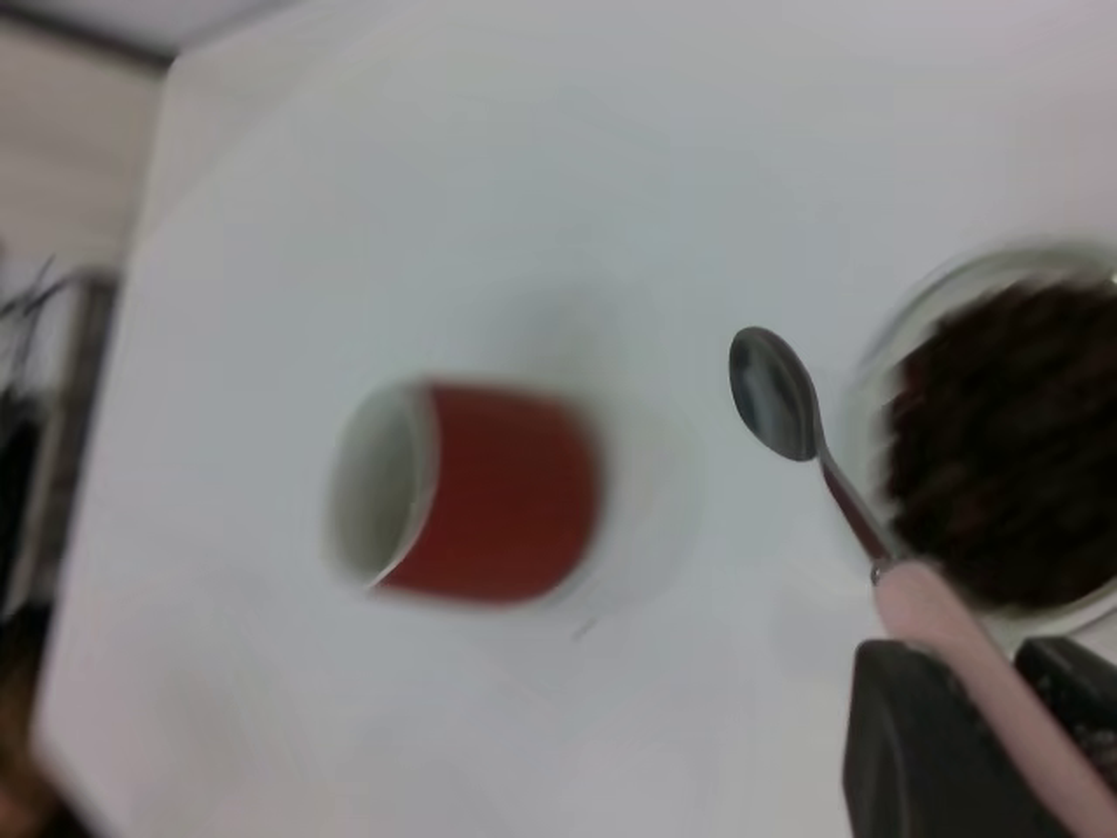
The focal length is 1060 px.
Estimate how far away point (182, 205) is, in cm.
88.3
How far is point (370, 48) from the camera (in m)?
0.671
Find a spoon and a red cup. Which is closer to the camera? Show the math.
Spoon: pixel (1034, 742), depth: about 11.7 cm
Red cup: pixel (463, 498), depth: about 39.2 cm
Depths: 11.7 < 39.2
Closer to the camera: spoon
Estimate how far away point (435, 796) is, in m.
0.502
